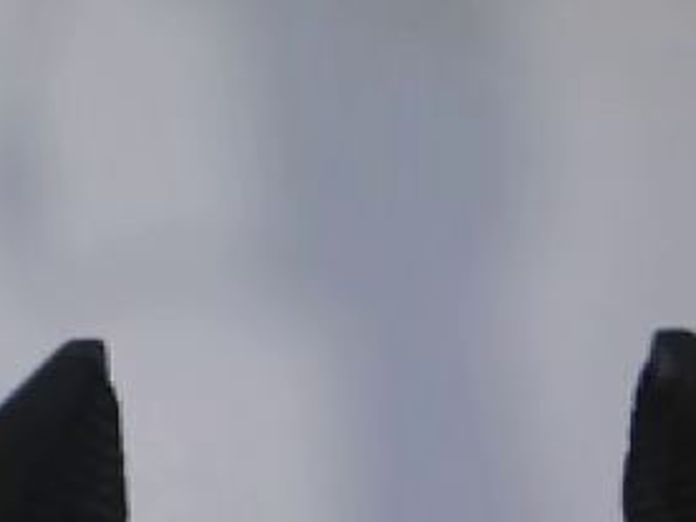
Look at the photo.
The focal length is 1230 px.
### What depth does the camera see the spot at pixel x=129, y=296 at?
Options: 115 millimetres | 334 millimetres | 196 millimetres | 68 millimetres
334 millimetres

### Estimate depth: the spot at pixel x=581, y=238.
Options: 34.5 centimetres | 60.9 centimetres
34.5 centimetres

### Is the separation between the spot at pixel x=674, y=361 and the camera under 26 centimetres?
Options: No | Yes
Yes

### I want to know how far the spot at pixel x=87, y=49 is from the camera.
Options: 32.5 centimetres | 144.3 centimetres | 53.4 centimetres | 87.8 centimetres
32.5 centimetres

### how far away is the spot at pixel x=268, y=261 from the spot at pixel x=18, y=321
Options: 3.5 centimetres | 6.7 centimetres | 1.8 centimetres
6.7 centimetres

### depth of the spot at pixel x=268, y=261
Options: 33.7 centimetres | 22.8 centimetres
33.7 centimetres

